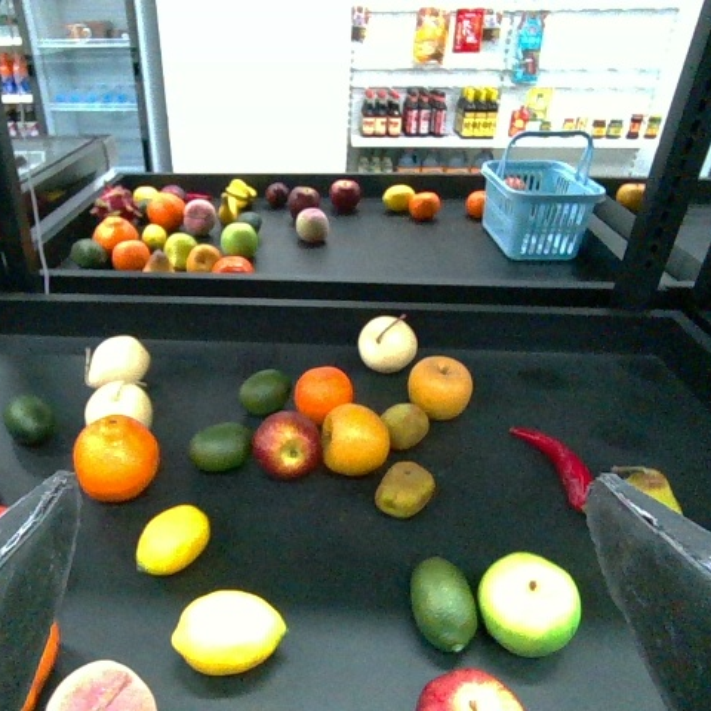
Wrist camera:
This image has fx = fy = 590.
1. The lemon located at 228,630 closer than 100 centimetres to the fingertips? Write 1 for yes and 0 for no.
1
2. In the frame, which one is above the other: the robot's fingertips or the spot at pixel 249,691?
the robot's fingertips
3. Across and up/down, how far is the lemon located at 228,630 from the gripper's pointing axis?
5.1 centimetres left, then 37.5 centimetres down
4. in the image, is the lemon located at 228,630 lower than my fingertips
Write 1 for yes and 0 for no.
1
